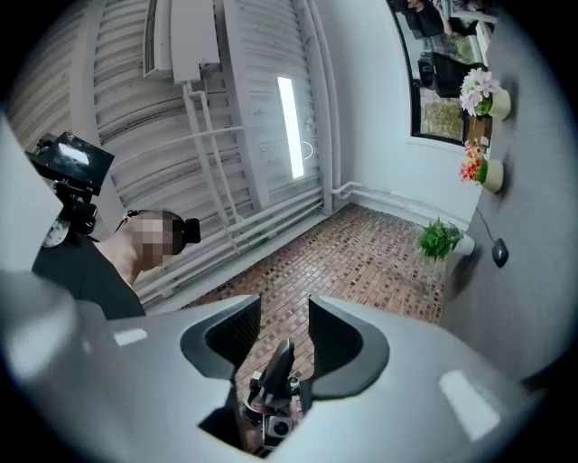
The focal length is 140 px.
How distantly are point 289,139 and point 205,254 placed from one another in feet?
5.440

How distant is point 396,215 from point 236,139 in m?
2.972

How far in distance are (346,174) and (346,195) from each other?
19.84 inches

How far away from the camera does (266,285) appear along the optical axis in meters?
1.493

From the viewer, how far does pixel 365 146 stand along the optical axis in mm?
2033

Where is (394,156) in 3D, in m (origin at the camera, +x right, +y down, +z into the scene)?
(1.738, -1.185, 1.749)

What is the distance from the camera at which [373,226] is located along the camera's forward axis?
207.3 cm

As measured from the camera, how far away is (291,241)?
6.836ft

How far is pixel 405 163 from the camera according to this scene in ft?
5.445

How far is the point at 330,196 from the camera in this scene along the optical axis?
2358 mm

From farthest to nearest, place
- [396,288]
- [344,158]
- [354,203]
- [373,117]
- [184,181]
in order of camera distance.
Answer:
[354,203] > [344,158] > [373,117] > [184,181] > [396,288]

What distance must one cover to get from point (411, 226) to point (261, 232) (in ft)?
8.308

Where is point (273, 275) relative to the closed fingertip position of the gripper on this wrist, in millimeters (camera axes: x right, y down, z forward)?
(-173, 505, 1493)

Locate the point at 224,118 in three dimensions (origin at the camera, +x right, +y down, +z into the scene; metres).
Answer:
(-0.804, -1.405, 1.350)

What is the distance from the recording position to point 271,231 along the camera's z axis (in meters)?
1.949

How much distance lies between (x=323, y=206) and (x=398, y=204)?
133.2cm

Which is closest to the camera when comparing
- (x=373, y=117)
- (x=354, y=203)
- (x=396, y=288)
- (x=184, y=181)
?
(x=396, y=288)

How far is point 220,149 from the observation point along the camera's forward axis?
58.96 inches

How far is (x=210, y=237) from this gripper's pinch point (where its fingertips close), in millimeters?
1594

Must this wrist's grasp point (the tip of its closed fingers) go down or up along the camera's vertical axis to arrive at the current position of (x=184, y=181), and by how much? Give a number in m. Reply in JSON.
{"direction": "up", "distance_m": 0.629}

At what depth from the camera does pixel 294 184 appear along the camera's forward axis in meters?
2.503

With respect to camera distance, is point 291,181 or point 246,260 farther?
point 291,181

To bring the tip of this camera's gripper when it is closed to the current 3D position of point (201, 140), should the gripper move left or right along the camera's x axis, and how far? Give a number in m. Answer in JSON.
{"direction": "left", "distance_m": 0.881}

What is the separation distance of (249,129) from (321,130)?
3.979 feet

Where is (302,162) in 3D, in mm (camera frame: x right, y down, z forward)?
(181, -863, 1653)

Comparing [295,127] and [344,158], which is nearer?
[295,127]

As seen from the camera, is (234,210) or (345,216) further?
(345,216)
